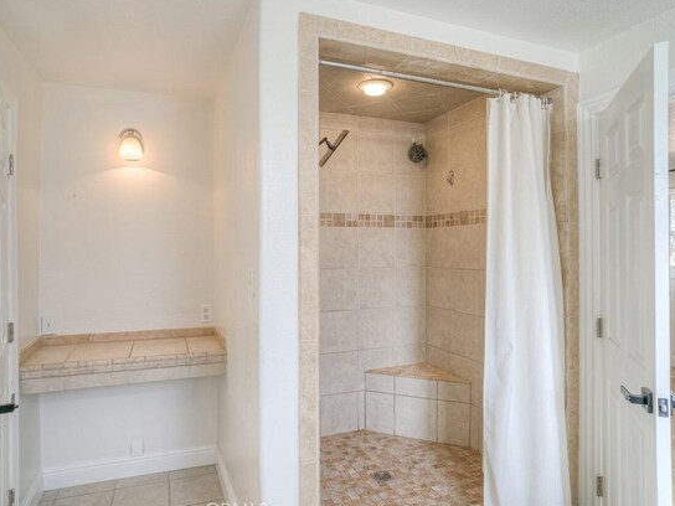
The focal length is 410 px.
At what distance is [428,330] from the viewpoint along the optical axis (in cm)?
333

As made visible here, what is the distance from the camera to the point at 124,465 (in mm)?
2528

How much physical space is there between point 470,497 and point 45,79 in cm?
344

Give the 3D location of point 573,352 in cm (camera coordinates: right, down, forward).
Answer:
(117, 49, 209)

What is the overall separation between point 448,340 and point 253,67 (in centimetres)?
231

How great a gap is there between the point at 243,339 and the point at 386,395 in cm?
159

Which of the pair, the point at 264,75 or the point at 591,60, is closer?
the point at 264,75

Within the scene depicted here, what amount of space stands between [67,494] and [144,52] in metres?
2.51

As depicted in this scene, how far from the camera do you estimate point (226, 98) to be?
89.8 inches

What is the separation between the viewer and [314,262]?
159cm

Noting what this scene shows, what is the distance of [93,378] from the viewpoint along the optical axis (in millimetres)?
2143

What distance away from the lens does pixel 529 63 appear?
2.03 m

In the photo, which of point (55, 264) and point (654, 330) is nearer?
point (654, 330)

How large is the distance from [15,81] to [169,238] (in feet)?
3.79

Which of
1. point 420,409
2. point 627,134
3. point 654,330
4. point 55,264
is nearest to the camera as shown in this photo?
point 654,330

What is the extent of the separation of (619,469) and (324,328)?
1.84 metres

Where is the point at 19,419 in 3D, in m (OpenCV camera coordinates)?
(-1.55, 0.81, 1.95)

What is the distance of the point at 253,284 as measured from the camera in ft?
5.40

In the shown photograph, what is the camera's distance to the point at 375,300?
3198 millimetres

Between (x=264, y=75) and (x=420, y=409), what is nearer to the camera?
(x=264, y=75)

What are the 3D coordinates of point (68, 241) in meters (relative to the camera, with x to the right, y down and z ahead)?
(-1.67, -0.07, 2.51)

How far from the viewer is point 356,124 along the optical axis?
3164 mm

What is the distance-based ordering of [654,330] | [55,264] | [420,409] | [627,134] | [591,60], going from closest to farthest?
[654,330]
[627,134]
[591,60]
[55,264]
[420,409]
